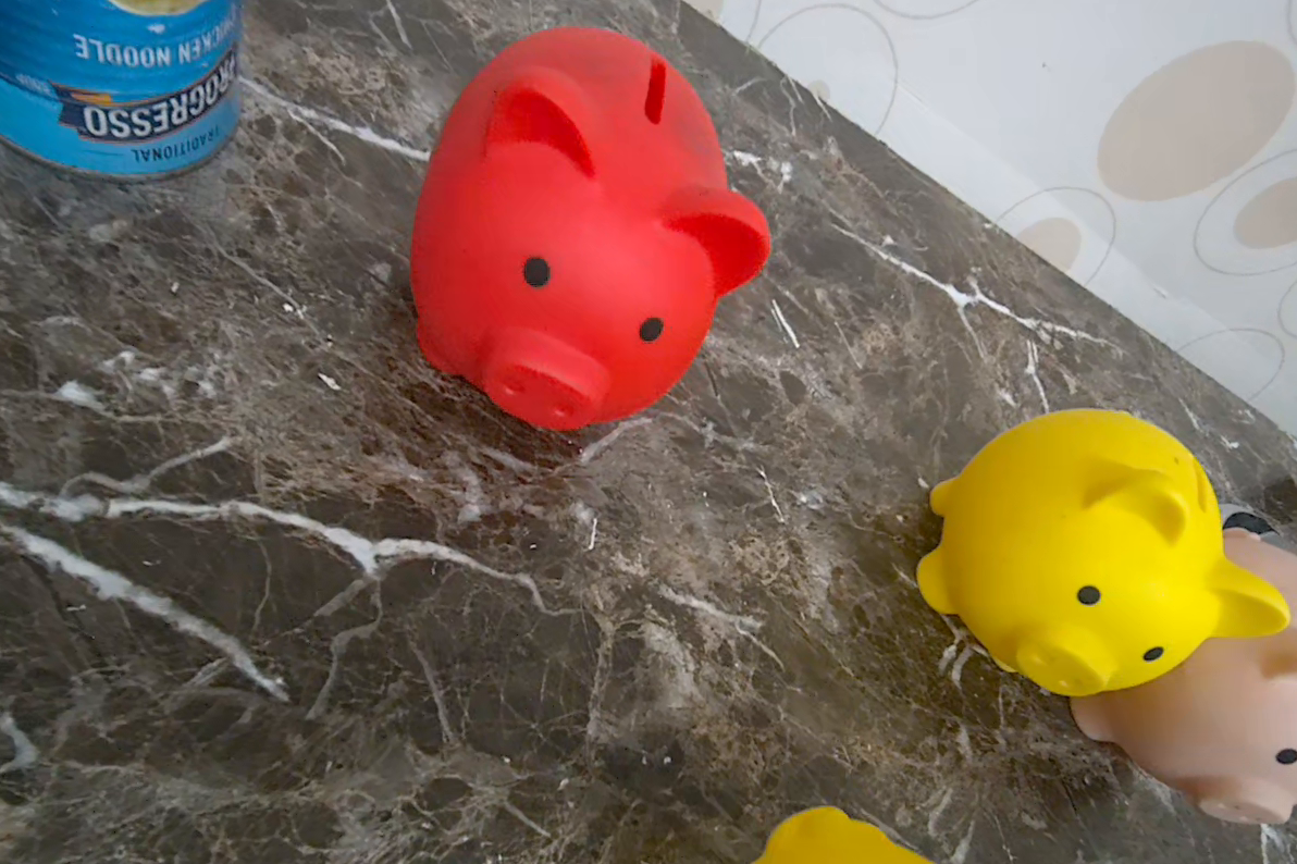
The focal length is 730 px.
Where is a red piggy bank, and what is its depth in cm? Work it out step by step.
Location: (585, 234)
Edge pixels: (467, 378), (684, 80)
Size in the image = √((684 − 467)² + (378 − 80)²) = 369 px
Real size ≈ 10.7 cm
Distance from the camera = focal length × real size / size in the image = 730 × 10.7 / 369 = 21.2 cm
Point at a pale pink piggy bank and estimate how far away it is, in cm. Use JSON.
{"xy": [1267, 724], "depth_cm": 29.8}
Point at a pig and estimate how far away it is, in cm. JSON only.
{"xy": [1078, 565], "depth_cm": 27.8}
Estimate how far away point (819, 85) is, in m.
0.499
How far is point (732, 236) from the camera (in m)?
0.203
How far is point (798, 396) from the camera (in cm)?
35.5
